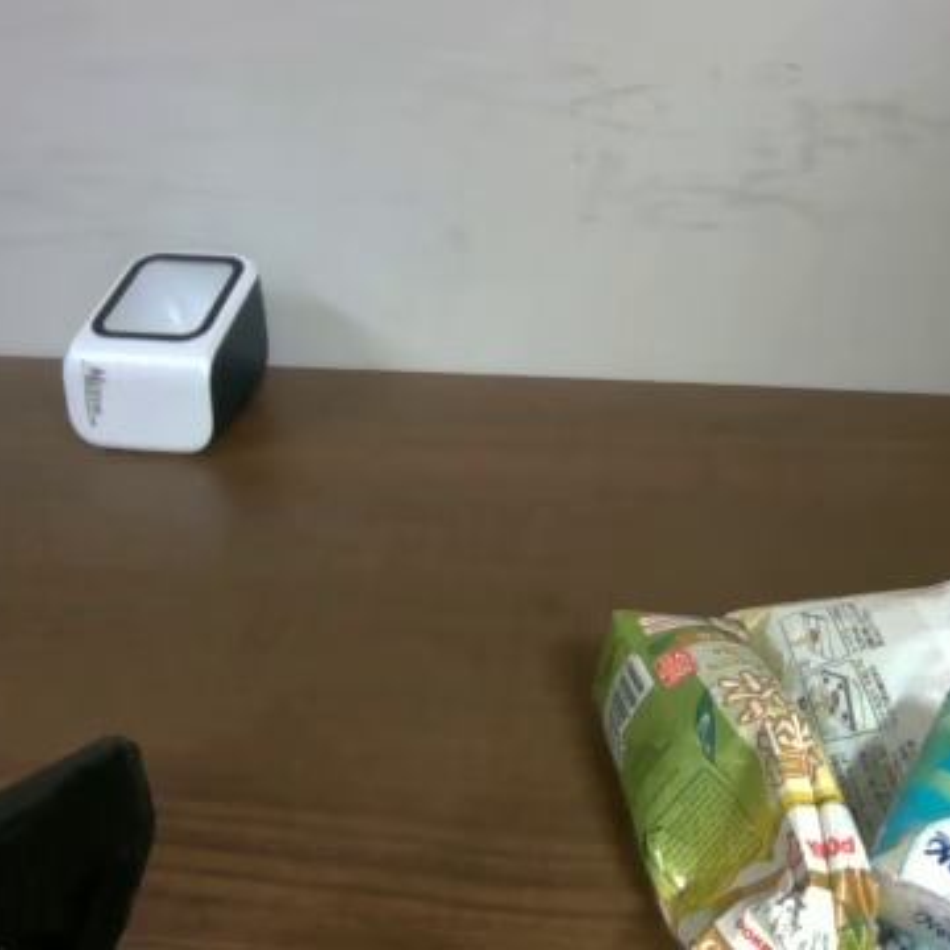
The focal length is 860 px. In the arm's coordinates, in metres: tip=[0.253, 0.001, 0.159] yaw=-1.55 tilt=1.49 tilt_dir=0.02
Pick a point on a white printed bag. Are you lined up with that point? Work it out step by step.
White printed bag: at (917, 658)
Spot straight below the gripper: below the image
Gap right in the image ≈ 0.126 m
Gap up in the image ≈ 0.164 m
Image right, in the arm's axes = (cos(yaw), sin(yaw)) = (cos(-1.55), sin(-1.55)) = (0.021, -1.000)
Image up, in the arm's axes = (-sin(yaw), cos(yaw)) = (1.000, 0.021)
Move = gap right × image right + gap up × image up = 0.126 × (0.021, -1.000) + 0.164 × (1.000, 0.021) = (0.167, -0.123) m
Goal = tip + move = (0.253, 0.001) + (0.167, -0.123) = (0.420, -0.122) m
Distance to move = √(0.167² + (-0.123)²) = 0.207 m
Lined up (within 0.02 m)? 0.207 ≥ 0.02, so no
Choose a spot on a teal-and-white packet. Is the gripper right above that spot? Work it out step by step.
Teal-and-white packet: at (940, 819)
Spot straight below the gripper: below the image
Gap right in the image ≈ 0.101 m
Gap up in the image ≈ 0.086 m
Image right, in the arm's axes = (cos(yaw), sin(yaw)) = (cos(-1.55), sin(-1.55)) = (0.021, -1.000)
Image up, in the arm's axes = (-sin(yaw), cos(yaw)) = (1.000, 0.021)
Move = gap right × image right + gap up × image up = 0.101 × (0.021, -1.000) + 0.086 × (1.000, 0.021) = (0.088, -0.099) m
Goal = tip + move = (0.253, 0.001) + (0.088, -0.099) = (0.341, -0.098) m
Distance to move = √(0.088² + (-0.099)²) = 0.132 m
Lined up (within 0.02 m)? 0.132 ≥ 0.02, so no
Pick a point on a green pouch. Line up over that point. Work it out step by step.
Green pouch: at (721, 766)
Spot straight below the gripper: below the image
Gap right in the image ≈ 0.049 m
Gap up in the image ≈ 0.115 m
Image right, in the arm's axes = (cos(yaw), sin(yaw)) = (cos(-1.55), sin(-1.55)) = (0.021, -1.000)
Image up, in the arm's axes = (-sin(yaw), cos(yaw)) = (1.000, 0.021)
Move = gap right × image right + gap up × image up = 0.049 × (0.021, -1.000) + 0.115 × (1.000, 0.021) = (0.116, -0.047) m
Goal = tip + move = (0.253, 0.001) + (0.116, -0.047) = (0.369, -0.046) m
Distance to move = √(0.116² + (-0.047)²) = 0.125 m
Lined up before the move (within 0.02 m)? 0.125 ≥ 0.02, so no
